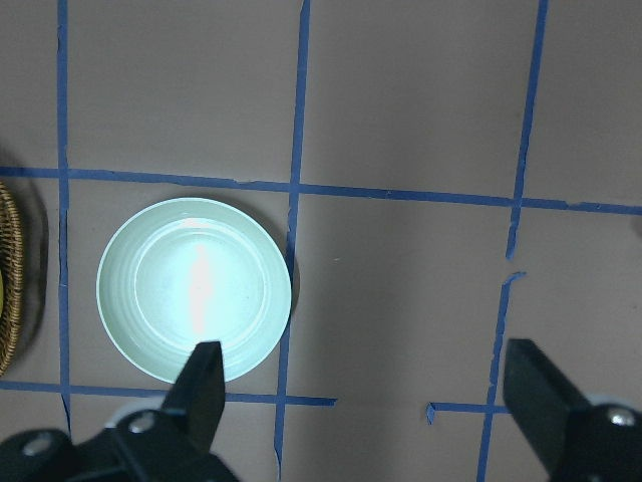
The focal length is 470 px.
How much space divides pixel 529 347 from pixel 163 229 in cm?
41.9

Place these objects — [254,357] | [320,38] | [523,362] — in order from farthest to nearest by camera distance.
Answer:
[254,357], [320,38], [523,362]

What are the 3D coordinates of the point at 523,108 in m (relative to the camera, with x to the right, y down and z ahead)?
(0.201, -0.135, 0.486)

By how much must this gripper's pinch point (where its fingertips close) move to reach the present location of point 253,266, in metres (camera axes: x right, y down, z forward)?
(-0.091, -0.010, 0.335)

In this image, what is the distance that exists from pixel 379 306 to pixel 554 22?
342 mm

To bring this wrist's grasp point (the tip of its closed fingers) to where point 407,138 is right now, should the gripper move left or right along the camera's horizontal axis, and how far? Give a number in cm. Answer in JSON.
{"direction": "right", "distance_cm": 7.0}

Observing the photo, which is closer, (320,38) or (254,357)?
(320,38)

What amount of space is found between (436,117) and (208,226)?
26.2cm

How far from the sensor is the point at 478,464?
21.59 inches

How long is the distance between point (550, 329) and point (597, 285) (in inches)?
2.79

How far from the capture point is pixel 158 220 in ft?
1.575

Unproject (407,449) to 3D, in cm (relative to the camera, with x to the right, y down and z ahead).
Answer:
(9.1, 24.3, 54.2)

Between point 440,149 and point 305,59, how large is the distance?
0.544 feet

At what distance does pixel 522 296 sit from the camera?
0.518m

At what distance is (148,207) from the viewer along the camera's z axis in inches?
18.48

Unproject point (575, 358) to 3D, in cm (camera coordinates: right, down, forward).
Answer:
(28.0, 13.6, 53.3)

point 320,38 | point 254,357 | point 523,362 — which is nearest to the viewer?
point 523,362

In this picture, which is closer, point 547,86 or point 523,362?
point 523,362

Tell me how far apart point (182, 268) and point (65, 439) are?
411mm

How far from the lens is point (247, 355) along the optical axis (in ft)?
1.655

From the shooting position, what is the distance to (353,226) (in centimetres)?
50.0

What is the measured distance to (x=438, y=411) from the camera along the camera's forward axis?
0.536 meters

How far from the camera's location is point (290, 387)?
0.525 meters

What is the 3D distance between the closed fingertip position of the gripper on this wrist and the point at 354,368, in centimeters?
38.0

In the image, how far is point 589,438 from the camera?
9.8cm

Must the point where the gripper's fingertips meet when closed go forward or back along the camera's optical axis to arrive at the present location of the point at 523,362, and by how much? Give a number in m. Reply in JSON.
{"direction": "back", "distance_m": 0.026}

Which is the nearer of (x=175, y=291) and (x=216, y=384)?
(x=216, y=384)
